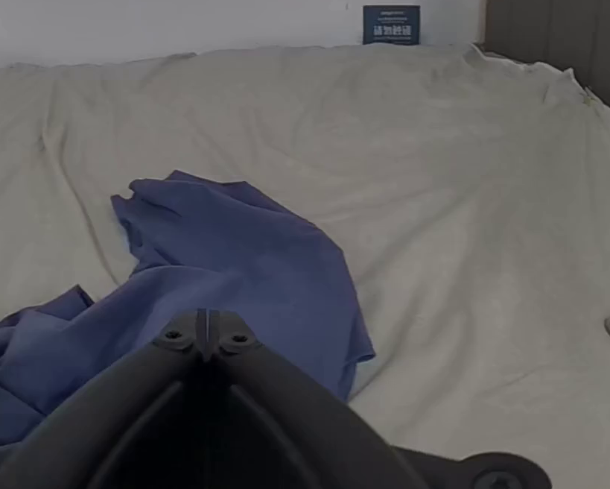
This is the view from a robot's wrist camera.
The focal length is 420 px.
Nearer to camera: the surface at (488, 209), or the surface at (231, 437)?
surface at (231, 437)

Say the depth of the surface at (529, 256). Report lengths in cm. No need to be exact.
41

The surface at (389, 282) closer than the surface at (279, 18)? Yes or no?
Yes

Guess how far the surface at (423, 41) is from the lens. Report lengths in cm. No need to be exact.
114

What is the depth value of the surface at (409, 19) (cm)? No need to be exact.
110

